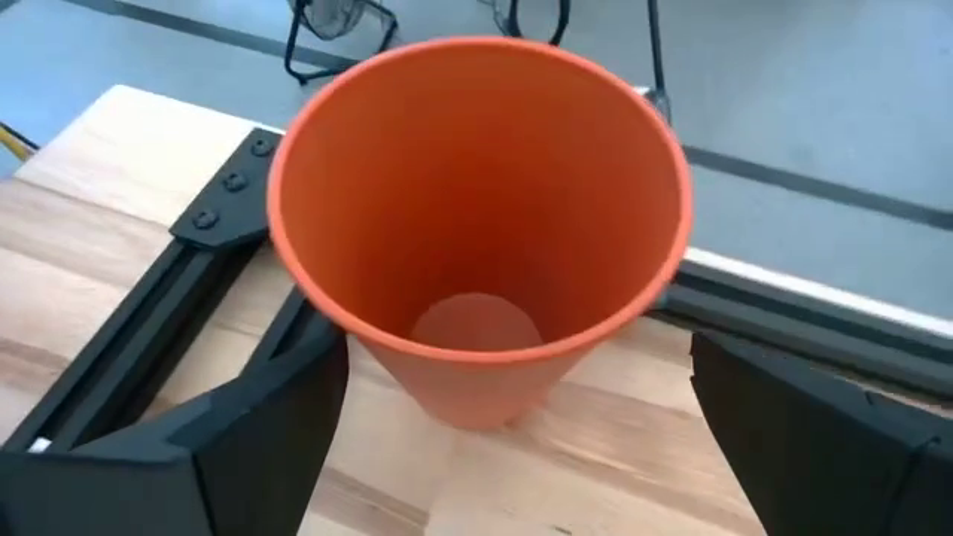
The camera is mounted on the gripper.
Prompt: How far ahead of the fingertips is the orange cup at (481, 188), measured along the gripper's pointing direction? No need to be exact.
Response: Close to 0.04 meters.

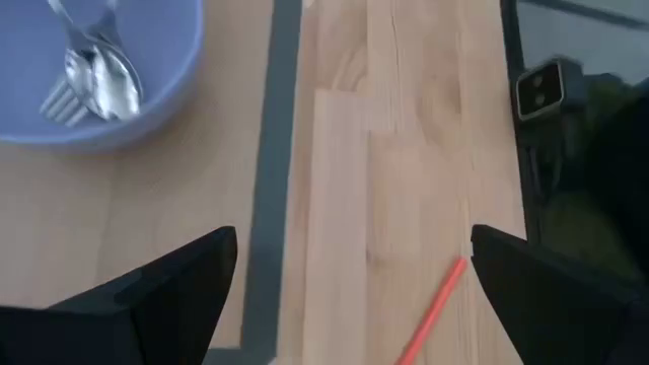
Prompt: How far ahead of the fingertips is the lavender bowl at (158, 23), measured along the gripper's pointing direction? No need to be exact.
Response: Close to 0.15 meters.

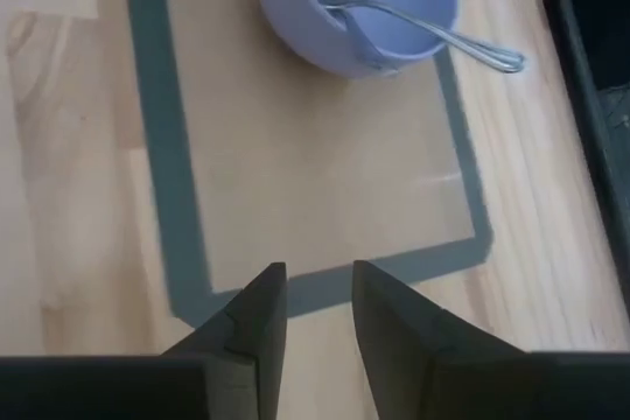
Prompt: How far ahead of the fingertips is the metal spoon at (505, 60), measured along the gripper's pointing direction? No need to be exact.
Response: Close to 0.15 meters.

